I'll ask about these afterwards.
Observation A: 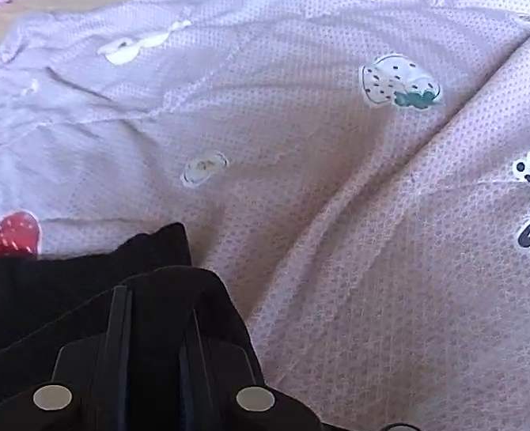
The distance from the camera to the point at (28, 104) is 17 inches.
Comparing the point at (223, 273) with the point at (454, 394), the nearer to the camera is the point at (454, 394).
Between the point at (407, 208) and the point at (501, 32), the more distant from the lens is the point at (501, 32).
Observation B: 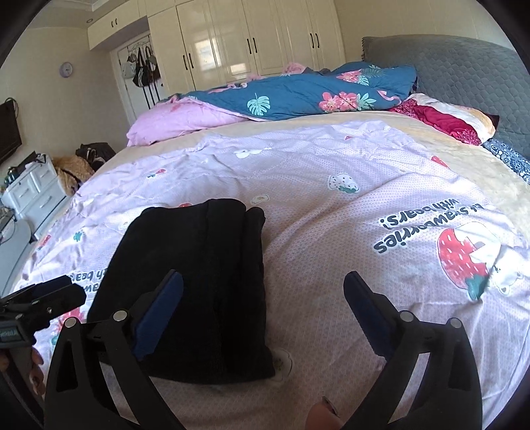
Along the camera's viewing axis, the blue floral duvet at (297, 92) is 30 inches out.
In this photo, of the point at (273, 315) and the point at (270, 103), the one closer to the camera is the point at (273, 315).
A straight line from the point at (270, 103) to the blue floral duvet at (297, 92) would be 5 inches long.
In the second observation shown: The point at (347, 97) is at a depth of 30 inches.
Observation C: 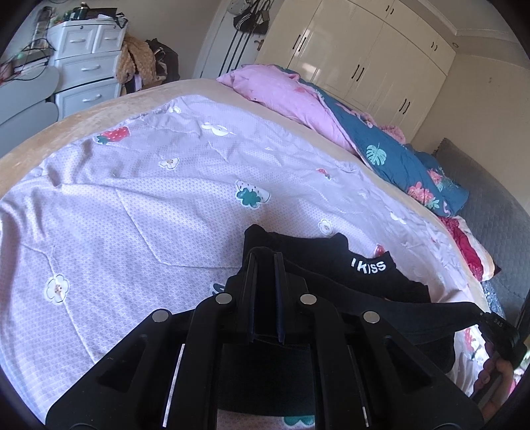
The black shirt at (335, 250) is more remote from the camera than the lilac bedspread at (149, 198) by 3 inches.
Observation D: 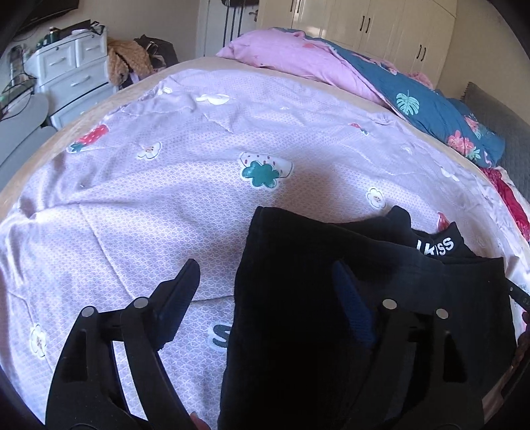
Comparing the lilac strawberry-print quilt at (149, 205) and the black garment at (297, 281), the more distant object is the lilac strawberry-print quilt.
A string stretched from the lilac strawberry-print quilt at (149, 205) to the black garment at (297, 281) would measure 5 inches.
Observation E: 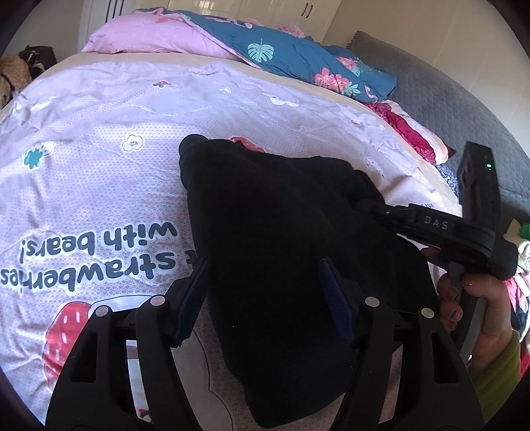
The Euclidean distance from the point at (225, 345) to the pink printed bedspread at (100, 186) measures 8 inches.
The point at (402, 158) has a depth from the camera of 19 inches.
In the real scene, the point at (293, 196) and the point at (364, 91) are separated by 44 inches, point to point.
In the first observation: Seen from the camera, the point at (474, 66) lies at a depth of 13 inches.
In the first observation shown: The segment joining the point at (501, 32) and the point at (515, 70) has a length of 3 inches.
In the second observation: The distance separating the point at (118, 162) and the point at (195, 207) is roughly 39 inches.
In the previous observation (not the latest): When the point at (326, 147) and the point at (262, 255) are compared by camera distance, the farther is the point at (326, 147).
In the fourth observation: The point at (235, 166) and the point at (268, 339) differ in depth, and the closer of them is the point at (268, 339).
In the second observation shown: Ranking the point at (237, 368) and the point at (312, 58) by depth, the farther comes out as the point at (312, 58).
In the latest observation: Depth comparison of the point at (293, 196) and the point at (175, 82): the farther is the point at (175, 82).
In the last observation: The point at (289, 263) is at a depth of 5 inches.
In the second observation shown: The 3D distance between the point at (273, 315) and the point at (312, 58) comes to 111 inches.
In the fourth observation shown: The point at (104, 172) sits 7 inches from the camera.
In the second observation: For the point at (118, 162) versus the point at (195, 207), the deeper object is the point at (118, 162).
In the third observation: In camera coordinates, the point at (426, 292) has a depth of 12 inches.
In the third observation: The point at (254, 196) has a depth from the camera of 12 inches.
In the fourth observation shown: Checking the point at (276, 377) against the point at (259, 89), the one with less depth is the point at (276, 377).
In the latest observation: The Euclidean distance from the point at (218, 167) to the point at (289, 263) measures 4 inches.
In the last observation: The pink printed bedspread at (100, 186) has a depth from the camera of 6 inches.
